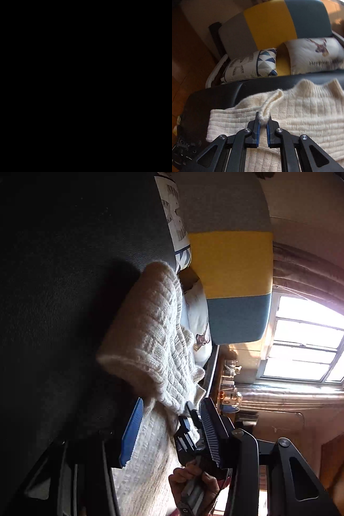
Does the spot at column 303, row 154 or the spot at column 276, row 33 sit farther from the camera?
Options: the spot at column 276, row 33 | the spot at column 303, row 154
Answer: the spot at column 276, row 33
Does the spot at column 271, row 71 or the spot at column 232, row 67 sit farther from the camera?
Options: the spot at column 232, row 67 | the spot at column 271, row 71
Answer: the spot at column 232, row 67
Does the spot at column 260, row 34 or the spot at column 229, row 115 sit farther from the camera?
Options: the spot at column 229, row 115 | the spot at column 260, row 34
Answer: the spot at column 260, row 34
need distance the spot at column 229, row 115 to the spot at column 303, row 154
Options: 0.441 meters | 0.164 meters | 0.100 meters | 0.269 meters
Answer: 0.164 meters
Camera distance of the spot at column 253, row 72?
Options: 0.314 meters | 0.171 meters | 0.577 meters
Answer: 0.577 meters
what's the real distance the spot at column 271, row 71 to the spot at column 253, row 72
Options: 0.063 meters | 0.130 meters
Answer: 0.130 meters
